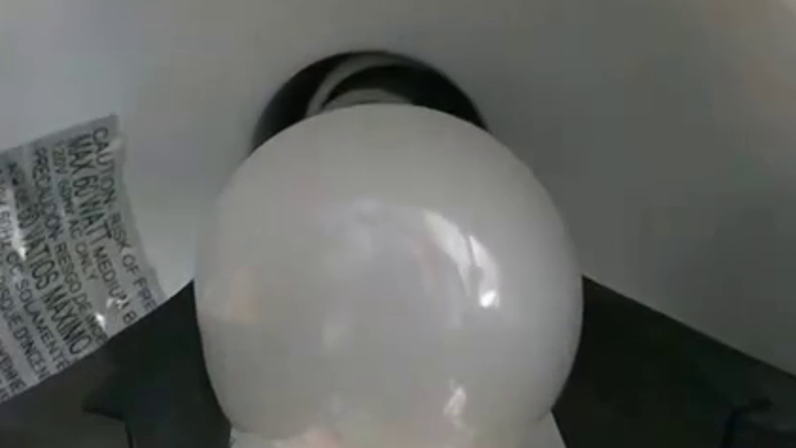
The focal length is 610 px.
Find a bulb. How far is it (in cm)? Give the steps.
Position in the image: (390, 284)
Opposite edges: (197, 302), (579, 302)
Size in the image = 579 - 197 = 382 px
Physical size ~ 4.9 cm
Distance = focal length * physical size / size in the image = 610 * 4.9 / 382 = 7.8 cm
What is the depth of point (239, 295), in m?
0.077
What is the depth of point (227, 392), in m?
0.079
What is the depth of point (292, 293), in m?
0.075
